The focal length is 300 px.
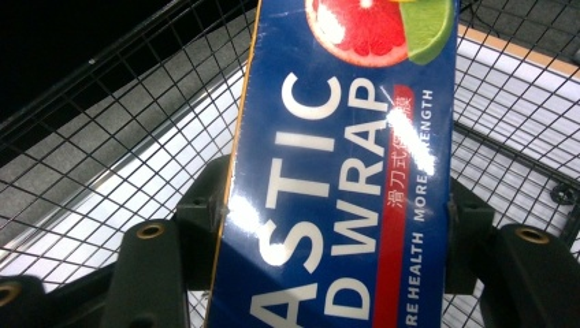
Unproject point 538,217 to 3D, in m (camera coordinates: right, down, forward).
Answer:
(0.178, 0.039, 0.211)

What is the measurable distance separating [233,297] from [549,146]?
271 millimetres

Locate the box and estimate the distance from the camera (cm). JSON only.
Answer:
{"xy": [342, 171], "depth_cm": 6.3}

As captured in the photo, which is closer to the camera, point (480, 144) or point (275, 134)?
point (275, 134)

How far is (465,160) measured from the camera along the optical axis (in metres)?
0.237

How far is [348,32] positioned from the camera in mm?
67

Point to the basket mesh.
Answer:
[103, 137]

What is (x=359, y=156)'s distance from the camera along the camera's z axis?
0.063 metres

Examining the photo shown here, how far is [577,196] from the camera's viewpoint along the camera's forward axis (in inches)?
8.42

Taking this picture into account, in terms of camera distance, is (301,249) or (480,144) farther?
(480,144)

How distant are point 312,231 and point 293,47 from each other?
4.1 cm

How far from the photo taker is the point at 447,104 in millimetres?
65

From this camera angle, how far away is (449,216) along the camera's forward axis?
0.062m

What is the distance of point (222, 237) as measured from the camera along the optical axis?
0.199ft

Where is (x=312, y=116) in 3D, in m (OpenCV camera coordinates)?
(0.005, -0.010, 0.065)

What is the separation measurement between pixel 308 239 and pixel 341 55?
0.041 meters

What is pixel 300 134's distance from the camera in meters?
0.064

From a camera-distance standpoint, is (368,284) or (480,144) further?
(480,144)

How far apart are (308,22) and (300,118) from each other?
23 mm
